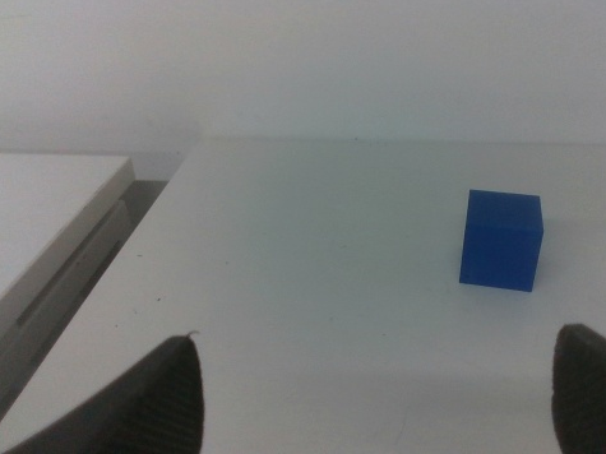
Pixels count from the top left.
the blue cube offset left or right of the fingertips: 95 millimeters right.
the blue cube approach depth from the gripper tips: 265 millimeters.
